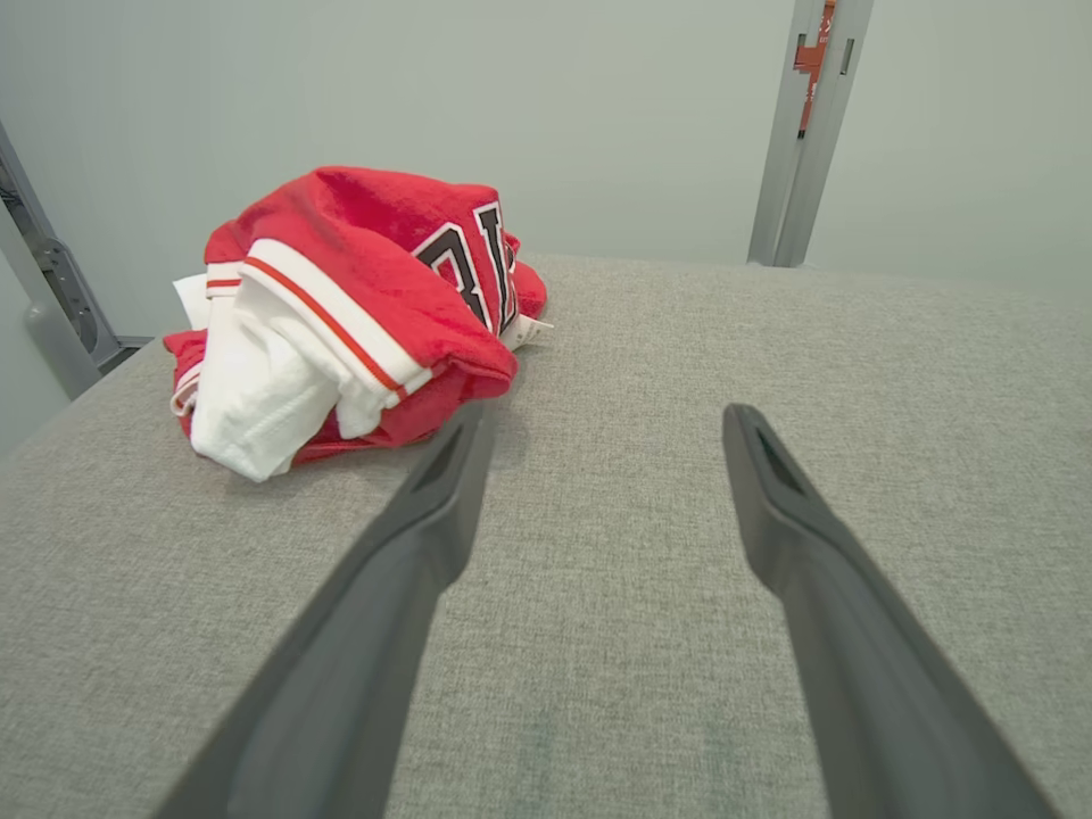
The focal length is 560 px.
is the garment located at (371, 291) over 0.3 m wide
No.

